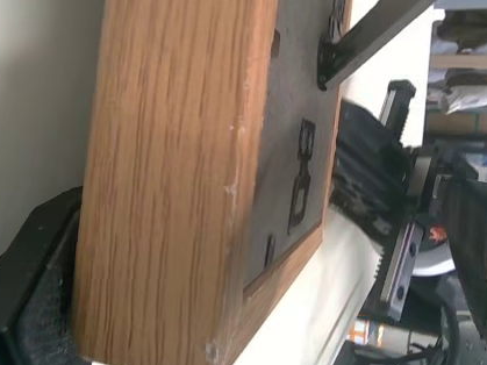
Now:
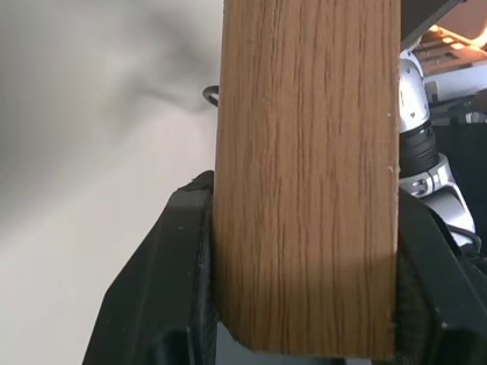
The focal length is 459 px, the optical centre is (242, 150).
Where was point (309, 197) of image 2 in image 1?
moved
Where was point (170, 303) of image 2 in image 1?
on the gripper
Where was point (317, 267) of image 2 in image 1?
moved
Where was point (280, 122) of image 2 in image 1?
moved
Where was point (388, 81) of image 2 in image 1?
moved
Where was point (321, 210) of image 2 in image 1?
moved
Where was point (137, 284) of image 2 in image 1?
on the gripper
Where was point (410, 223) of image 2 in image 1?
on the gripper
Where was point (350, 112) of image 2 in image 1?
moved
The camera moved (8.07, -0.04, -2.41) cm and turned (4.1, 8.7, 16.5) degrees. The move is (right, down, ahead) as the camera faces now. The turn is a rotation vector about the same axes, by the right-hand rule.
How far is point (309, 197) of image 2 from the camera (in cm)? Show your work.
Match in image 1: it moved, so can't triangulate
Depth: about 7.0 cm
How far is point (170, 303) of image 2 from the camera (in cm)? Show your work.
Match in image 1: it moves with the camera, so can't triangulate
Depth: about 6.0 cm
